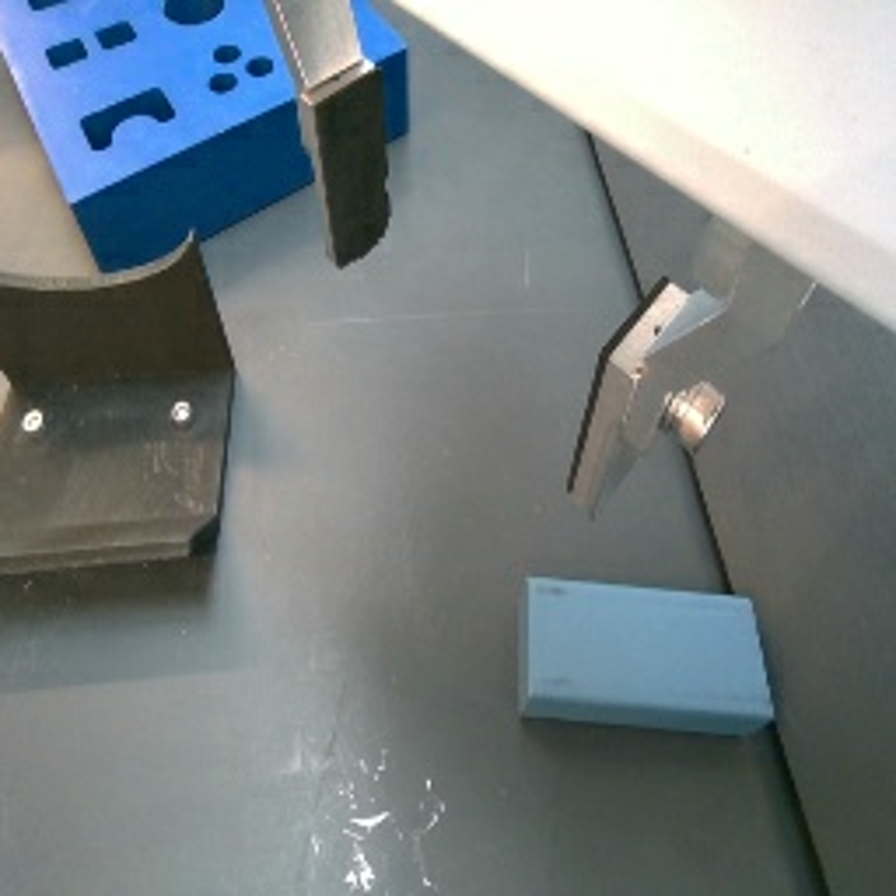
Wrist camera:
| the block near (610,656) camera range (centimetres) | 22.8 |
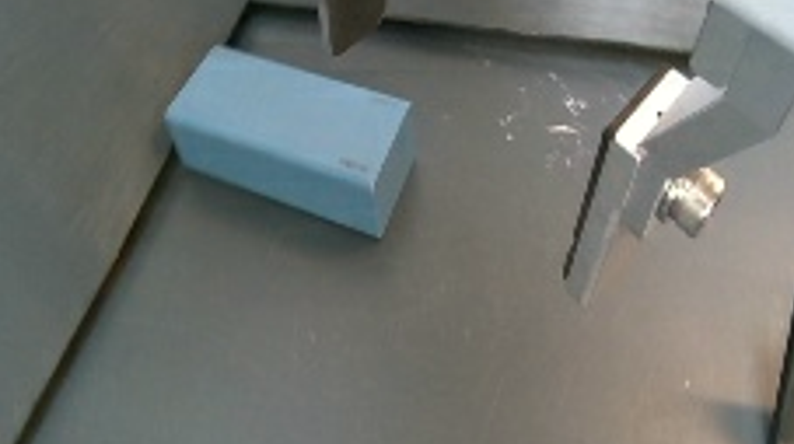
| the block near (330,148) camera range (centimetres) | 22.1 |
